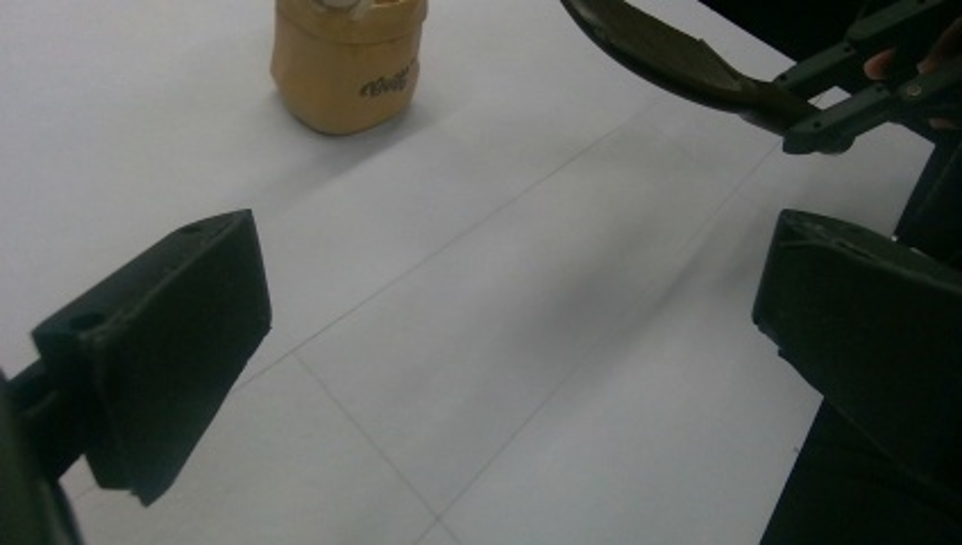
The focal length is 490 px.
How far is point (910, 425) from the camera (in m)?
0.063
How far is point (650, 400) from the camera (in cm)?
24.2
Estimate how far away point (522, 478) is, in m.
0.207
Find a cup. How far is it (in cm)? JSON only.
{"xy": [346, 62], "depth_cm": 25.0}
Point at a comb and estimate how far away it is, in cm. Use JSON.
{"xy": [670, 53], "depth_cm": 18.2}
